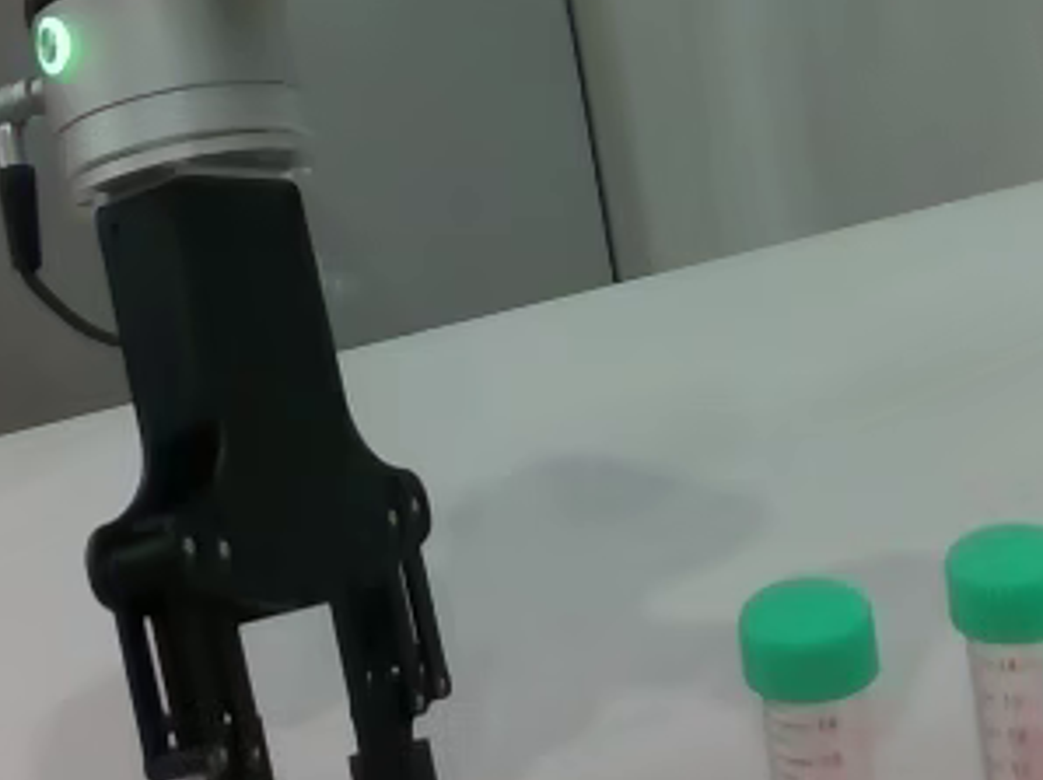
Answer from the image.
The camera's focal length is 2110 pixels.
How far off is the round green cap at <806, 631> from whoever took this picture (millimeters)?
315 millimeters.
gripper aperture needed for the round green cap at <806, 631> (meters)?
0.02 meters.
